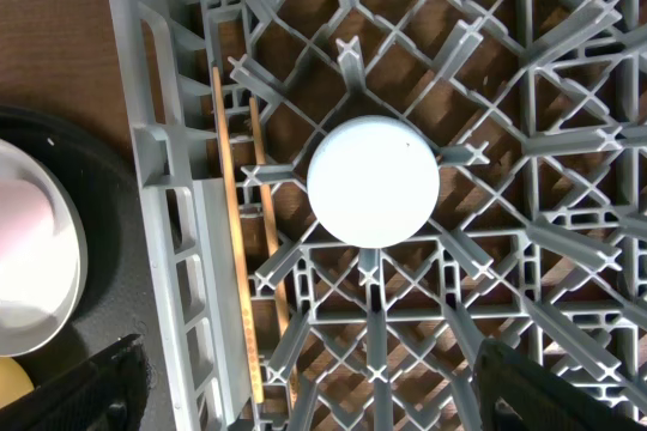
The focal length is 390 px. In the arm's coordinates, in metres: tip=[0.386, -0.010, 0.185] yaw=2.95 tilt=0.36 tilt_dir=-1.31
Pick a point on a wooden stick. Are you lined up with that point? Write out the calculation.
Wooden stick: pixel (225, 149)
Spot straight below the gripper: (348, 239)
Gap right in the image ≈ -0.084 m
Gap up in the image ≈ 0.061 m
Image right, in the arm's axes = (cos(yaw), sin(yaw)) = (cos(2.95), sin(2.95)) = (-0.982, 0.190)
Image up, in the arm's axes = (-sin(yaw), cos(yaw)) = (-0.190, -0.982)
Move = gap right × image right + gap up × image up = -0.084 × (-0.982, 0.190) + 0.061 × (-0.190, -0.982) = (0.071, -0.076) m
Target = tip + move = (0.386, -0.010) + (0.071, -0.076) = (0.457, -0.086) m
Length of the move = √(0.071² + (-0.076)²) = 0.104 m
Lined up (within 0.02 m)? 0.104 ≥ 0.02, so no
